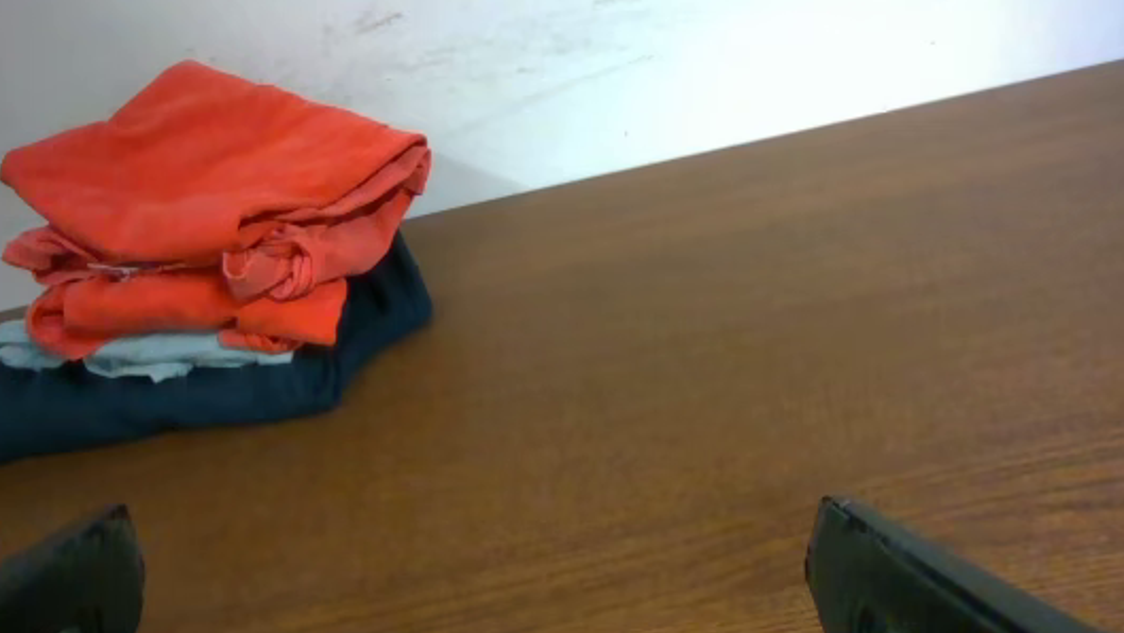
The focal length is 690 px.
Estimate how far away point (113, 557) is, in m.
0.088
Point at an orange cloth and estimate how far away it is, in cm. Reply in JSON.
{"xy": [219, 198], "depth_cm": 36.9}
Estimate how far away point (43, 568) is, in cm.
7.4
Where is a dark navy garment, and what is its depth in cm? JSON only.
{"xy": [18, 411], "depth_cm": 41.4}
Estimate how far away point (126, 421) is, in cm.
41.0
